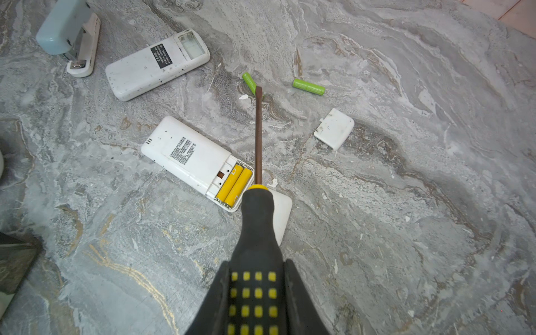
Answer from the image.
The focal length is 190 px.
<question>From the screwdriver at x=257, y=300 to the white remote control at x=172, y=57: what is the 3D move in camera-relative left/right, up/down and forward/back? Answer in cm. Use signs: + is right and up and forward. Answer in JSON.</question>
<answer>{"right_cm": -11.1, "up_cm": 17.9, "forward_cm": 18.1}</answer>
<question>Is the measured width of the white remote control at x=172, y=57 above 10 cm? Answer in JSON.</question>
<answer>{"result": false}</answer>
